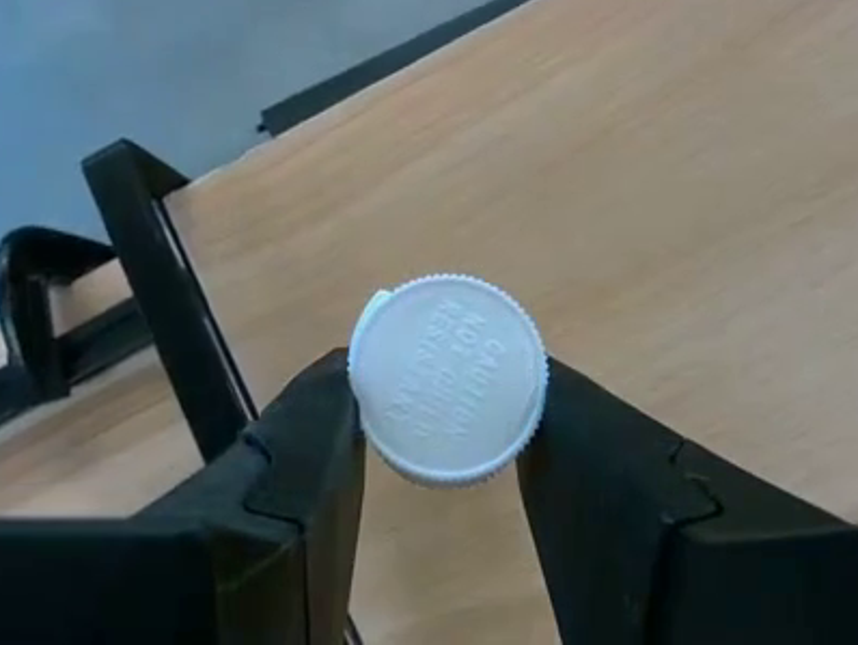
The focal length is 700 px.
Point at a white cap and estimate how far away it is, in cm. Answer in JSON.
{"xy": [447, 350], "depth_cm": 9.1}
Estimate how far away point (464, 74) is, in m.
0.169
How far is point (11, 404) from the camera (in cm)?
32.8
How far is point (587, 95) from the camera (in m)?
0.164
